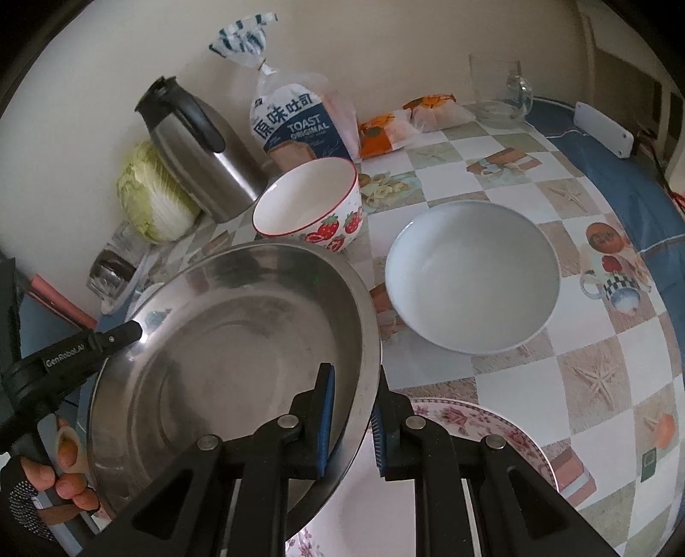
### Find the depth of pixel column 168, row 187. Round it.
35 cm

### Can you tell how far pixel column 177, row 362 is from the camera? Round it.
18 cm

### How far would I have to move to get from pixel column 569, row 352 to pixel column 433, row 356 in a straight line? Round it.
11 cm

### Tell me if pixel column 433, row 356 is nearer to the camera than 30 cm.
yes

